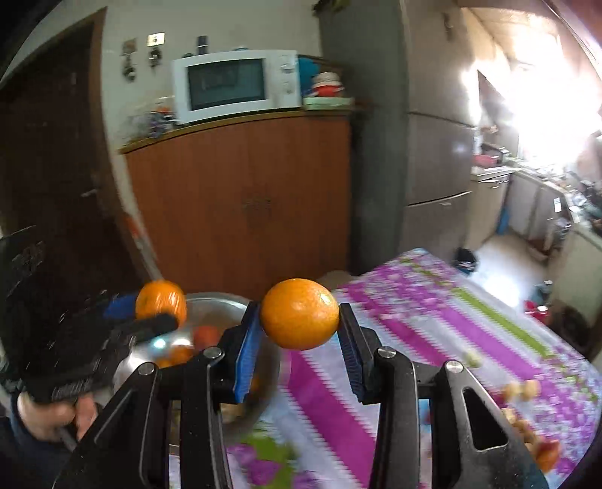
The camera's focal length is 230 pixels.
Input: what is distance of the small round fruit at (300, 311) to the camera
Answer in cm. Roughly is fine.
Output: ~10 cm
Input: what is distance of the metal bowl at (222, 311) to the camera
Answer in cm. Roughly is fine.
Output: ~39 cm
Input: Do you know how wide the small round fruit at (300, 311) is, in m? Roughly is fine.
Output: ~0.04 m
